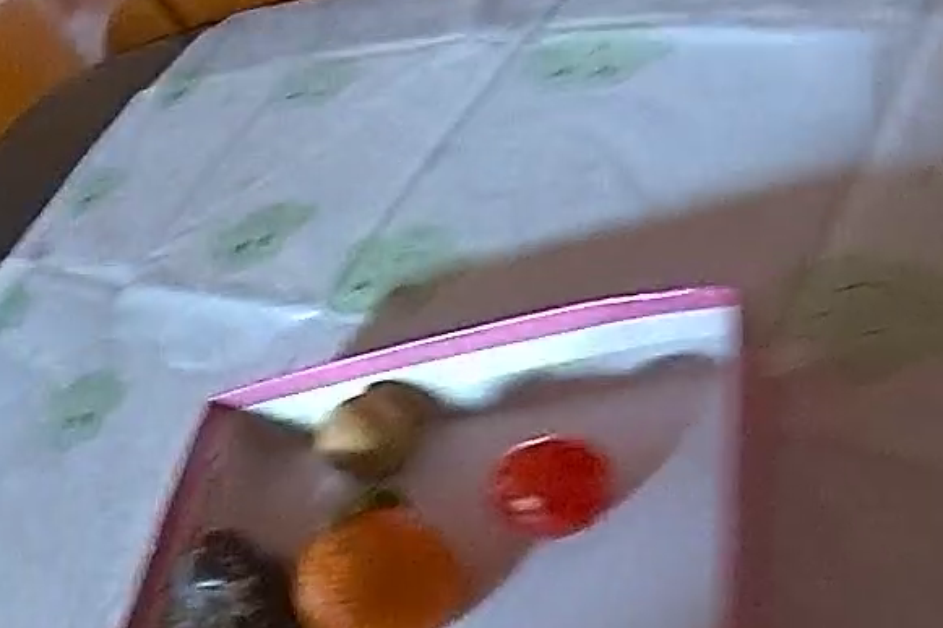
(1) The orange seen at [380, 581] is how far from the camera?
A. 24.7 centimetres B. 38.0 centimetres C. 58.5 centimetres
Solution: A
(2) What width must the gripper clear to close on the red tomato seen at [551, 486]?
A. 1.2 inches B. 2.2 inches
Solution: A
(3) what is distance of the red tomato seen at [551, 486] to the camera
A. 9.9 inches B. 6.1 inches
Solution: A
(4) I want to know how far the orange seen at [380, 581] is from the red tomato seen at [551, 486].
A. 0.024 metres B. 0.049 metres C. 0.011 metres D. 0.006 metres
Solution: B
